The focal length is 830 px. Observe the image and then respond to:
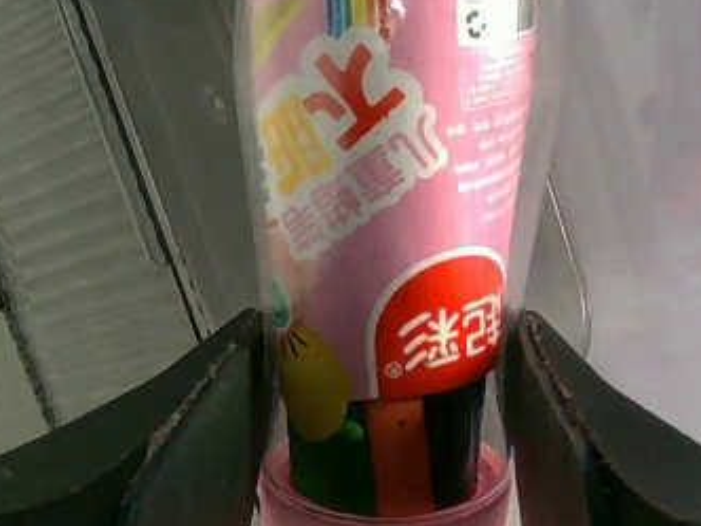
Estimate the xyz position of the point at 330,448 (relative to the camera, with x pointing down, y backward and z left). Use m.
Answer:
(0.028, -0.125, 0.003)

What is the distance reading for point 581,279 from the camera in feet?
0.929

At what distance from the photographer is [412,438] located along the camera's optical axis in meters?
0.123

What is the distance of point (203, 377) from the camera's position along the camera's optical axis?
113 mm

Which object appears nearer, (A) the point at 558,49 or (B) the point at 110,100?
(B) the point at 110,100

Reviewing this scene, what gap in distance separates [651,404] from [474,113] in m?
0.196

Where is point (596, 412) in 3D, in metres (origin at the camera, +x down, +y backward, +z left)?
(0.018, -0.095, -0.029)

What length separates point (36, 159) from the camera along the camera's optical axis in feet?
0.543

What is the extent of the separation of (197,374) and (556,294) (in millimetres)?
197

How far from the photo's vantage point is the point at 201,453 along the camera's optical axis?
0.105 meters

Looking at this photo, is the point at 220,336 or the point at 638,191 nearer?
the point at 220,336

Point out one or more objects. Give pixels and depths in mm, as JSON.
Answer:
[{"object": "pink tube", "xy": [393, 205], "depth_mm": 114}]

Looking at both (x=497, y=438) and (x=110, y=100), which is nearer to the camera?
(x=497, y=438)

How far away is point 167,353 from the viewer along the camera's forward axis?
0.164 m

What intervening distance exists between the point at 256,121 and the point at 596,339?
0.635 ft

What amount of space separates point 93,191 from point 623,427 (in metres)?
0.110

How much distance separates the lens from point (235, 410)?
0.123m

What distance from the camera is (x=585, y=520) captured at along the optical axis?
0.081 m
